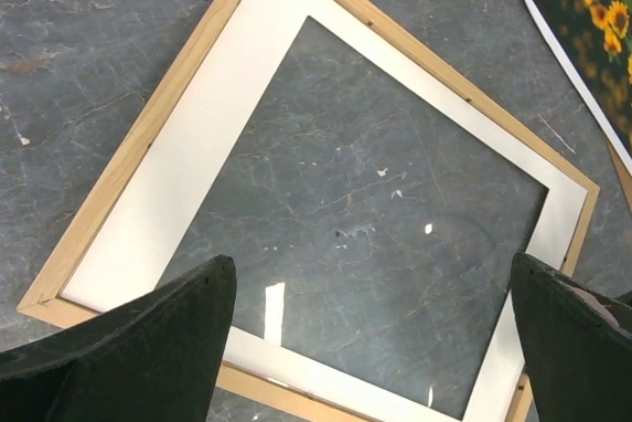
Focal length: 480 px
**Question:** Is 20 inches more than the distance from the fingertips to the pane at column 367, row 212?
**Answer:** yes

